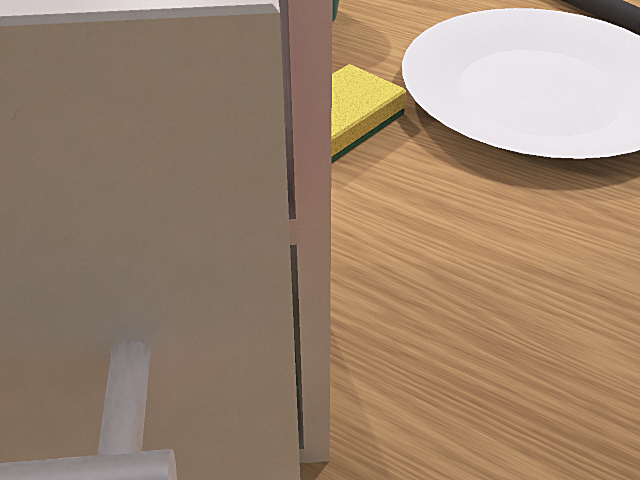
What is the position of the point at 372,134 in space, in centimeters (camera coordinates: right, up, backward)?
(4.5, 9.0, -65.4)

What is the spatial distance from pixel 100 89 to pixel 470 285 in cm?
43.6

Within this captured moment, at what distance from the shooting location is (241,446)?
0.186m

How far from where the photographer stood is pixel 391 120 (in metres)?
0.668

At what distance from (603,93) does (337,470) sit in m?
0.451

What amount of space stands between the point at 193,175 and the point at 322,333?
232mm

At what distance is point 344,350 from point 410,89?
28.1 cm

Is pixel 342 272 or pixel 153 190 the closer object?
pixel 153 190

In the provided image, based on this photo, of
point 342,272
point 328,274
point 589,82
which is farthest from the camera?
point 589,82

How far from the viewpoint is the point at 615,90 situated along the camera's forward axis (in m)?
0.700

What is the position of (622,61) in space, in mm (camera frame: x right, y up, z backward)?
(286, 169, -725)

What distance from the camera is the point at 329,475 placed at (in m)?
0.422

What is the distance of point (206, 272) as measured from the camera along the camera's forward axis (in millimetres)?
145

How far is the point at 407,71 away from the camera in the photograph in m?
0.694

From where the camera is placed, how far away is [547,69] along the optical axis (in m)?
0.728

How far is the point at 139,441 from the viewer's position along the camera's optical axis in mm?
142

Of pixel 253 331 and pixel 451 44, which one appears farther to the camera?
pixel 451 44
